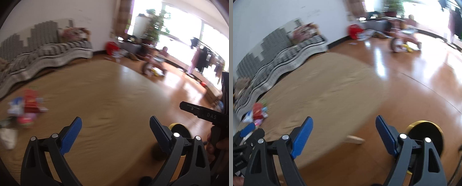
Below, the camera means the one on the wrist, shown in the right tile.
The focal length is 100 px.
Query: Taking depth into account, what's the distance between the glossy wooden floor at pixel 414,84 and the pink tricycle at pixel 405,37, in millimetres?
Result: About 791 mm
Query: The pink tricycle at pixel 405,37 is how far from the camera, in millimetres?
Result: About 1022 mm
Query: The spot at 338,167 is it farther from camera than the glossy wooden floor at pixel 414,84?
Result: No
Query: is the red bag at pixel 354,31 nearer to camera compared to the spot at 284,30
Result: No
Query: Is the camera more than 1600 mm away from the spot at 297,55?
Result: No
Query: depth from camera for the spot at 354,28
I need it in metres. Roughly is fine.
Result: About 1.77 m
